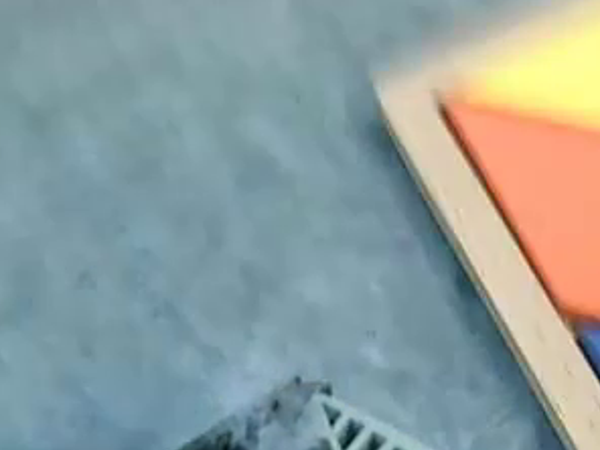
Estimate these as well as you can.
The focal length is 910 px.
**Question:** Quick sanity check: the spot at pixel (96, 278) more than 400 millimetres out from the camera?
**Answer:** Nope.

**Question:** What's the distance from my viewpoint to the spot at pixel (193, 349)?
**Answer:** 174 millimetres.

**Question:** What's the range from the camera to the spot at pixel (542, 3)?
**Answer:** 184 millimetres.

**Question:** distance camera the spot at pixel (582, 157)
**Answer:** 170 millimetres.

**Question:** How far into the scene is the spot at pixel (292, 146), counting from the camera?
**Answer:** 187 millimetres.

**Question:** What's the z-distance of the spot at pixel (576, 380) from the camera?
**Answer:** 155 millimetres.

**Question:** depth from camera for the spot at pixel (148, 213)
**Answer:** 188 millimetres.

